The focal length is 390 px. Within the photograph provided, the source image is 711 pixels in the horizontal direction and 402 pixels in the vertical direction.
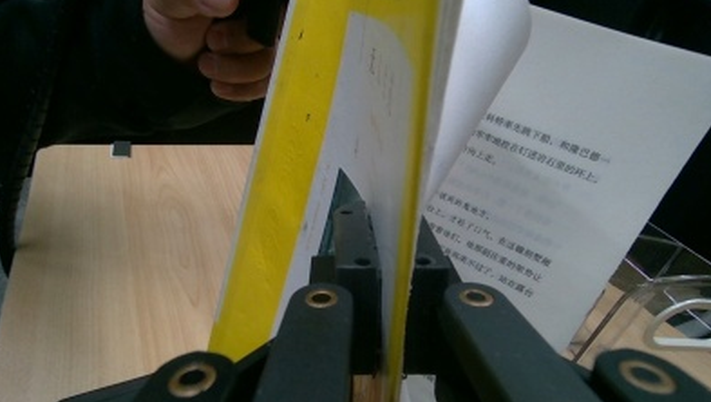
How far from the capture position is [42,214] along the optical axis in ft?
1.181

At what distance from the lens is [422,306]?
7.6 cm

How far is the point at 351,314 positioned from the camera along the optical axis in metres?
0.064

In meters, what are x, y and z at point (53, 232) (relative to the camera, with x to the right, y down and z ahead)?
(-0.273, 0.029, 0.343)

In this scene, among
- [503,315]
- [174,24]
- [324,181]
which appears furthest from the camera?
[174,24]

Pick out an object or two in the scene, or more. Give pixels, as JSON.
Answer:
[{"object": "printed pages", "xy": [547, 171]}]

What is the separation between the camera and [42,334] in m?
0.258

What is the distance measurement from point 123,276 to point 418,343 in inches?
12.54

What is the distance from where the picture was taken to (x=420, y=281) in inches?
2.93

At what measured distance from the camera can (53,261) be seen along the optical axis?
0.314 m

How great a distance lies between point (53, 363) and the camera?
0.796 ft

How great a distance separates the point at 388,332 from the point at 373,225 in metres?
0.025

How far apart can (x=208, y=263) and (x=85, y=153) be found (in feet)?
0.854

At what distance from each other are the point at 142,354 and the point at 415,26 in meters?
0.284

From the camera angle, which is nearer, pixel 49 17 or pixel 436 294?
pixel 436 294

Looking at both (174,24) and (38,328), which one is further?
(38,328)

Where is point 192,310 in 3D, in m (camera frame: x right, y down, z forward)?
(-0.129, 0.086, 0.305)

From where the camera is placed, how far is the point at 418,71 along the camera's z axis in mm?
66
